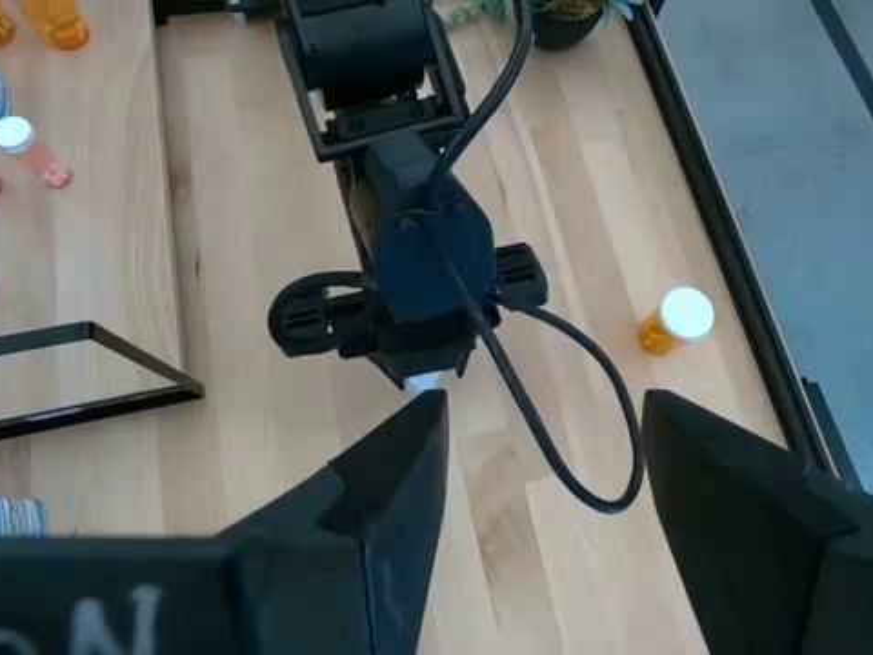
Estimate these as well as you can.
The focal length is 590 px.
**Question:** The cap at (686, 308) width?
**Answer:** Roughly 4.5 centimetres.

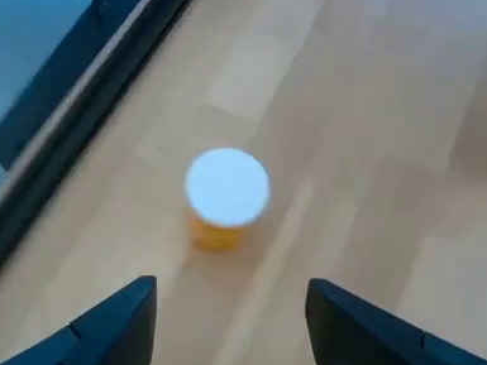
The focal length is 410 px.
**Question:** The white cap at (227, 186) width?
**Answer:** Roughly 4.5 centimetres.

